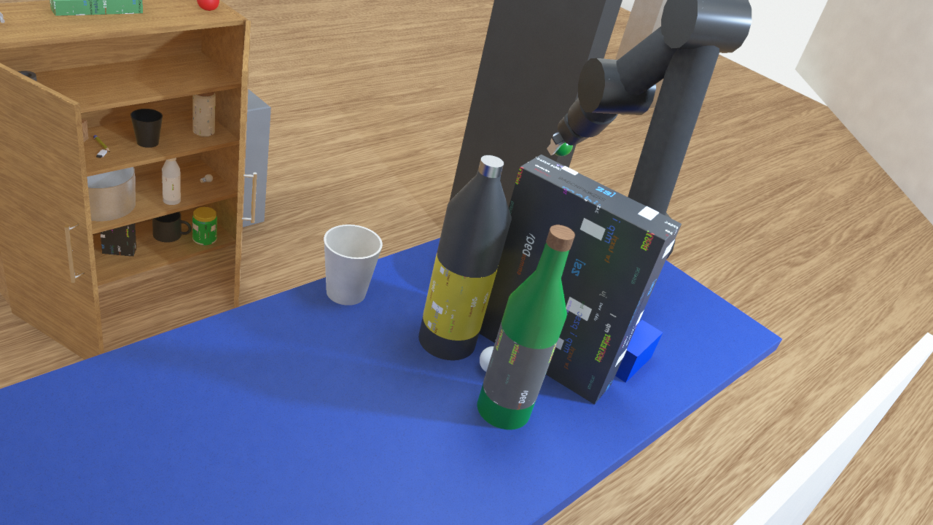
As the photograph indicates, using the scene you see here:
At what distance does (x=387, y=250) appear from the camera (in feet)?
9.210

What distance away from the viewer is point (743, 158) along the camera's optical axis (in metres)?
4.156

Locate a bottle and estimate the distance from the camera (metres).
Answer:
(466, 264), 1.023 metres

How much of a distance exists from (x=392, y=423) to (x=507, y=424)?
0.509ft

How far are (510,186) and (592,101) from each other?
147.4cm

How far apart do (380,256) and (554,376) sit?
5.596ft

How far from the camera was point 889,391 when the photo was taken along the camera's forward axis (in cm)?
103.4

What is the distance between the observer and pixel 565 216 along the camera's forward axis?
1011 millimetres

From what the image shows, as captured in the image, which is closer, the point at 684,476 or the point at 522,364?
the point at 522,364

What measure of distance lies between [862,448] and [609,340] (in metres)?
1.844

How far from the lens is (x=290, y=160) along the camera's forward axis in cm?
318.2

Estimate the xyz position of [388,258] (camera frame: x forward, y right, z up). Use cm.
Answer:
(129.6, -13.3, 0.7)

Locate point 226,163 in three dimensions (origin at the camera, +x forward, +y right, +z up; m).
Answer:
(2.535, -0.795, 0.327)

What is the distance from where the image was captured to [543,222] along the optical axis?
103.5cm

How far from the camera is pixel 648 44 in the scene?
1098 millimetres

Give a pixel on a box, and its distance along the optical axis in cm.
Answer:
(593, 270), 102.0 cm

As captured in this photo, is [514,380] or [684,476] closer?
[514,380]

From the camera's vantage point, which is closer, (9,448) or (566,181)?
(9,448)

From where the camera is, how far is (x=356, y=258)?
111.2 centimetres
